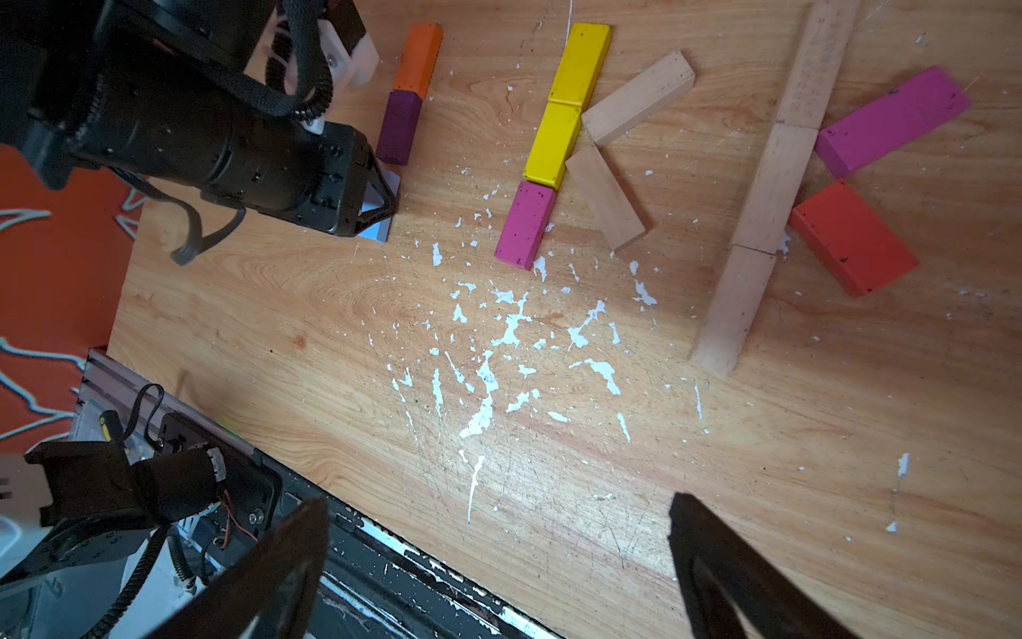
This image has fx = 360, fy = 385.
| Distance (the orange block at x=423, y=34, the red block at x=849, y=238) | 365 millimeters |
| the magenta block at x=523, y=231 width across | 32 millimeters |
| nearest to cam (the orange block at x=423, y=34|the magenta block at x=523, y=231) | the magenta block |
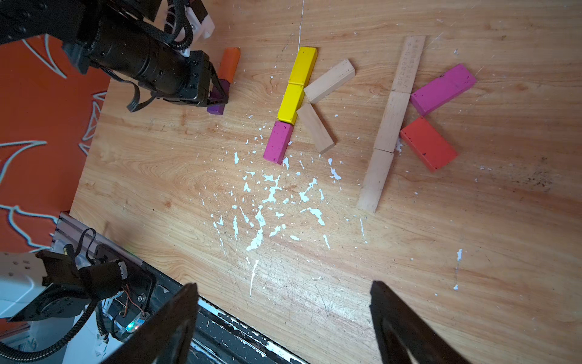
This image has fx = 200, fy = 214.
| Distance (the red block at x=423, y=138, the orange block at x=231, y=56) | 353 millimeters |
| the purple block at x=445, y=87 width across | 30 millimeters |
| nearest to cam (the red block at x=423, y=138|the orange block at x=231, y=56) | the red block |
